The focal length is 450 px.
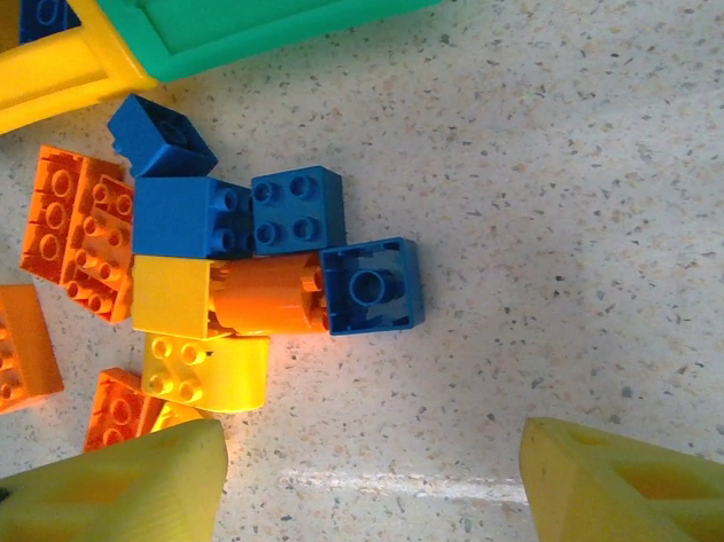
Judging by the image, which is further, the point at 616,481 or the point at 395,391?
the point at 395,391

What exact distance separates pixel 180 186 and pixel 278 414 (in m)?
0.10

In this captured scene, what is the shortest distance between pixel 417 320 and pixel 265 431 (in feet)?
0.31

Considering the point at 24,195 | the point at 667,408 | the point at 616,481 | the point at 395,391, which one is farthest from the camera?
the point at 24,195

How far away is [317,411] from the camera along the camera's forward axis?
19.1 cm

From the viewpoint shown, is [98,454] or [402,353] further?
[402,353]

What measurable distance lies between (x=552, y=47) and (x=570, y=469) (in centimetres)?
14.6

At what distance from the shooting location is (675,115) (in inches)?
5.72

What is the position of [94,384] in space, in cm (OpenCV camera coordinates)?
(-14.3, 6.1, 23.8)

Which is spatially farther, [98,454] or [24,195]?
[24,195]

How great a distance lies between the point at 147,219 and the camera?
18.3 centimetres

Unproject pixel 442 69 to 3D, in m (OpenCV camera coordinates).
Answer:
(0.031, -0.078, 0.172)

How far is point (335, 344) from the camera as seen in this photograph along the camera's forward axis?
0.19 metres

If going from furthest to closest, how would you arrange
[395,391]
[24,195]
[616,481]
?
[24,195] > [395,391] > [616,481]

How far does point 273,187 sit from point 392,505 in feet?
0.45

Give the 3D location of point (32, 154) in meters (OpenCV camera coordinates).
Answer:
(-0.187, -0.067, 0.255)

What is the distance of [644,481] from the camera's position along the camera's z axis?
7.0cm

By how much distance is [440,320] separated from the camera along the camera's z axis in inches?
6.81

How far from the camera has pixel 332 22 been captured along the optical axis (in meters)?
0.16

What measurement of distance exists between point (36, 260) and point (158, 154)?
0.330 feet

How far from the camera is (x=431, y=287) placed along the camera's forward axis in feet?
0.57

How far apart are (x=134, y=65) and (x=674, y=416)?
235 millimetres

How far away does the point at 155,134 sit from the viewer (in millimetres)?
182
